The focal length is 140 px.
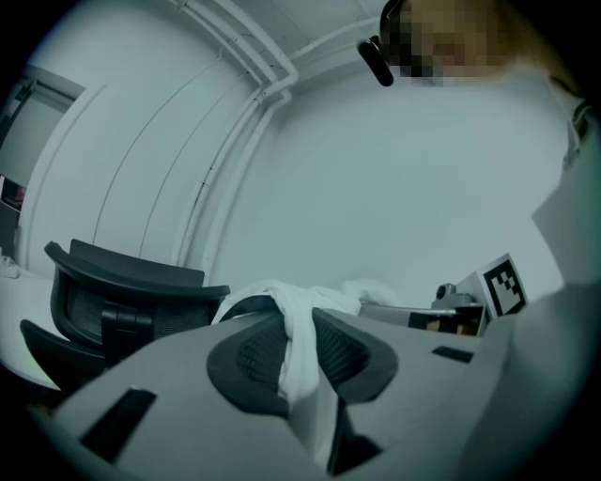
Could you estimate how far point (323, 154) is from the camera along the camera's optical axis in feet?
3.037

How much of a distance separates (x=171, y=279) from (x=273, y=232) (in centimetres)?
70.1

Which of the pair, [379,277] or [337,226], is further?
[337,226]

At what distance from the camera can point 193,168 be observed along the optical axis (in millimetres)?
771

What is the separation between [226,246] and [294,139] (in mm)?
1123

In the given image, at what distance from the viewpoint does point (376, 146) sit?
72.6cm

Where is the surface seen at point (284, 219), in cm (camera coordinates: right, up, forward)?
(-11.1, 13.1, 93.6)

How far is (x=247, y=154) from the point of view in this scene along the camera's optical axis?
1.036m

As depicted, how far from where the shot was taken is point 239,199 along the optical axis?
1098 mm

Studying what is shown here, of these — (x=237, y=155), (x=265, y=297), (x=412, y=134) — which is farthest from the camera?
(x=237, y=155)

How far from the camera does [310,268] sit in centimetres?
74.6

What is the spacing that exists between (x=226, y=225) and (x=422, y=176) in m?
1.296

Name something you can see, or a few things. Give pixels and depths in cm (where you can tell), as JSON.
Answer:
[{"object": "garment", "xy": [299, 338], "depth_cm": 8.9}, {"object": "chair", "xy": [122, 295]}]

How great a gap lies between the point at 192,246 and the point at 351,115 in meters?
1.570

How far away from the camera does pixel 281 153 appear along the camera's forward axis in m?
1.192

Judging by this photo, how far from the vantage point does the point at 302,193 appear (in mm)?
920

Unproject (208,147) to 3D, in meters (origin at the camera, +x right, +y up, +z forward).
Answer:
(-0.669, 0.672, 0.820)

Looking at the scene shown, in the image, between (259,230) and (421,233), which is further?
(259,230)
